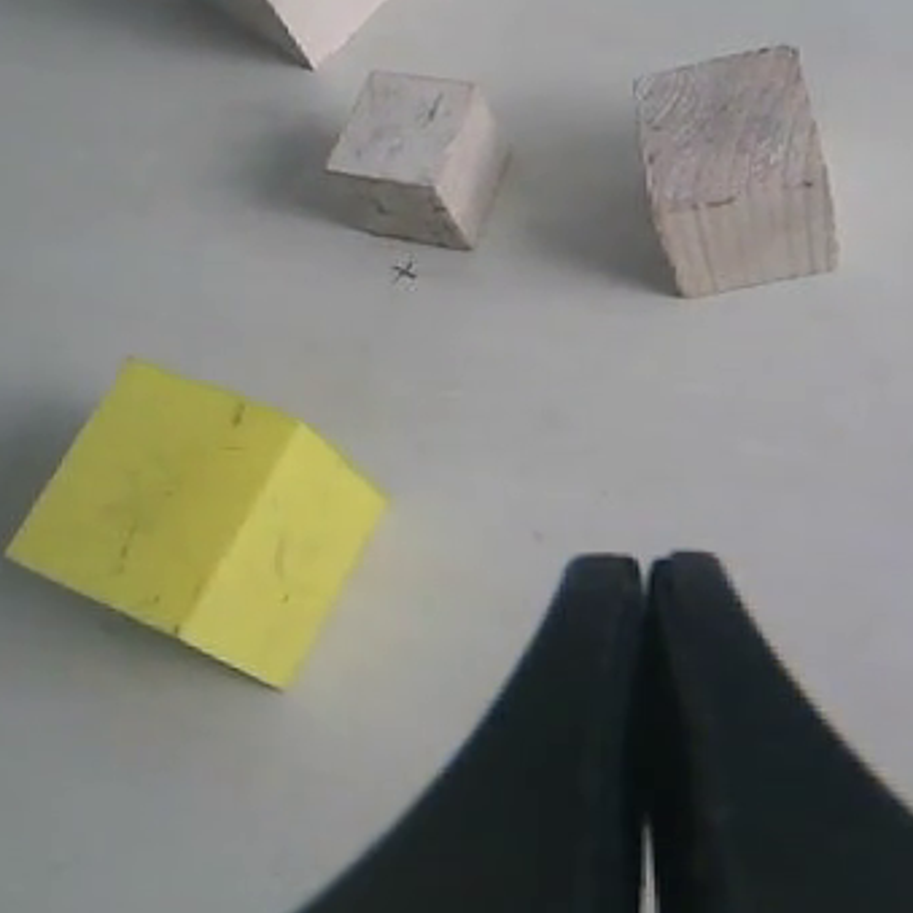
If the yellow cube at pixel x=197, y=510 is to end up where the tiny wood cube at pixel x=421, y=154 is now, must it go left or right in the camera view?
right
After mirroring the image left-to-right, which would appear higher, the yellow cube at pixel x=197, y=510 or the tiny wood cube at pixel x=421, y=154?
the tiny wood cube
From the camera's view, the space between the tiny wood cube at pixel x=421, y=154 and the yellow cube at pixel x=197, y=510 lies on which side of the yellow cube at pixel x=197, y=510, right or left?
right
